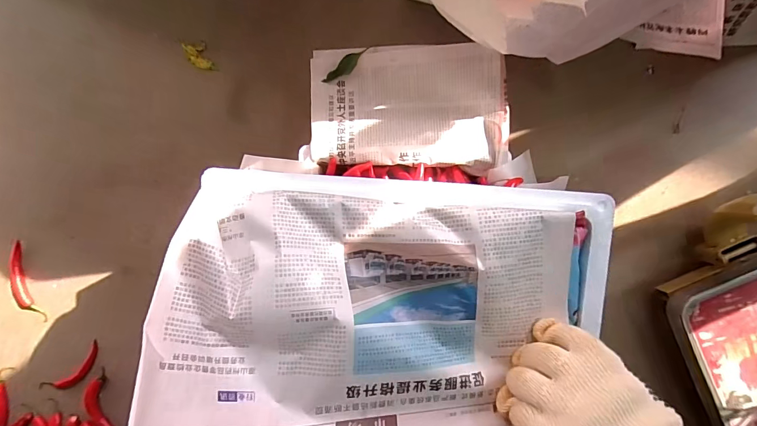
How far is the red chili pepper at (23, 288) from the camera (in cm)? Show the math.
Edge pixels: (17, 240), (45, 321)
Actual span ≈ 16.0 cm
Span in the image = √((45 − 17)² + (321 − 240)²) = 86 px
Focal length ≈ 370 px
Depth = focal length × actual span ÷ span in the image = 370 × 16.0 ÷ 86 = 68.8 cm
